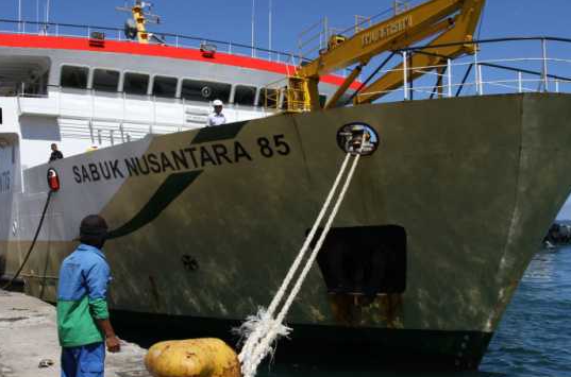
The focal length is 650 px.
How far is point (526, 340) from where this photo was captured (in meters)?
12.4

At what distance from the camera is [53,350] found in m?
7.47

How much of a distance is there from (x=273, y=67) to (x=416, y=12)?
4427 mm

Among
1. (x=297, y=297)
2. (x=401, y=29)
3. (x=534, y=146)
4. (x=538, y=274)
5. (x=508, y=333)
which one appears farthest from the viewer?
(x=538, y=274)

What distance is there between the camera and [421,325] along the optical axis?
8.32 m

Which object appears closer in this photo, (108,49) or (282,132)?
(282,132)

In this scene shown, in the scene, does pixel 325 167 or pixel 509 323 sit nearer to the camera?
pixel 325 167

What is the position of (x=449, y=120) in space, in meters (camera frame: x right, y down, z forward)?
(1.85, -0.77, 7.45)

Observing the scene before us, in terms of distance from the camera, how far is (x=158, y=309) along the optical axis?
33.6ft

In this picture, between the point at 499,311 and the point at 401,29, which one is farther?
the point at 401,29

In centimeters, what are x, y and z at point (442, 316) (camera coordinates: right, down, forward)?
(196, 160, 824)

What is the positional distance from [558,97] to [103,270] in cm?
549

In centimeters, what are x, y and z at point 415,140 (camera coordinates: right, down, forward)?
(151, -56, 763)

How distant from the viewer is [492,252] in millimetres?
7830

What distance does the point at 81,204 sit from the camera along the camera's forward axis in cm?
1142

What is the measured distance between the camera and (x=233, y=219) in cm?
886

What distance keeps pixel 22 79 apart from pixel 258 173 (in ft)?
31.7

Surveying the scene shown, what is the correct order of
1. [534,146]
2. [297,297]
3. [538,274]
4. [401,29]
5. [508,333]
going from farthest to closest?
[538,274], [508,333], [401,29], [297,297], [534,146]

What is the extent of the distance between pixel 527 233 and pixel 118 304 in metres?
6.68

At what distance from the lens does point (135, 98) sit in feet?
45.1

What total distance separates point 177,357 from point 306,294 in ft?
13.8

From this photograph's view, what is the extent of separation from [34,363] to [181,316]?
10.9 ft

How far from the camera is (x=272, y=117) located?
8156 millimetres
